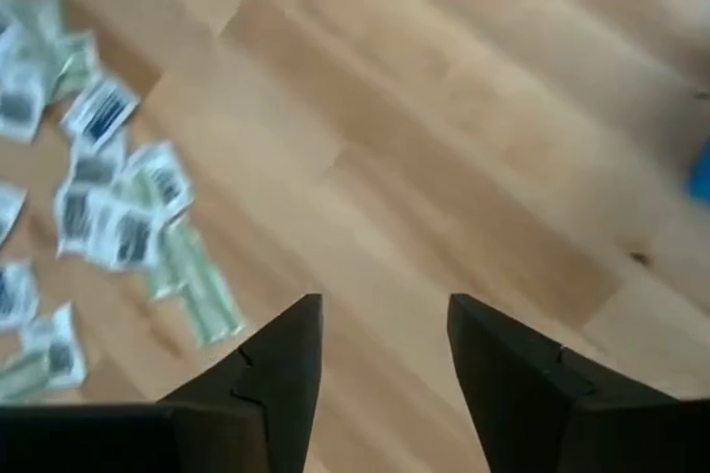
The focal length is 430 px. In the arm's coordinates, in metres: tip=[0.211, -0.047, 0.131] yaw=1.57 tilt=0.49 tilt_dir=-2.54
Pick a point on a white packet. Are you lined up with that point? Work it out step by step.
White packet: pixel (8, 283)
Where the gripper would land: (441, 278)
Offset right in the picture ~ -0.319 m
Offset up in the picture ~ -0.008 m
Picture right, in the arm's axes = (cos(yaw), sin(yaw)) = (cos(1.57), sin(1.57)) = (0.001, 1.000)
Picture up, in the arm's axes = (-sin(yaw), cos(yaw)) = (-1.000, 0.001)
Move = offset right * picture right + offset up * picture up = -0.319 * (0.001, 1.000) + (-0.008) * (-1.000, 0.001) = (0.008, -0.319) m
New position = tip + move = (0.211, -0.047) + (0.008, -0.319) = (0.219, -0.366) m
Distance to move = sqrt(0.008**2 + (-0.319)**2) = 0.319 m
Lined up (within 0.02 m)? 0.319 >= 0.02, so no
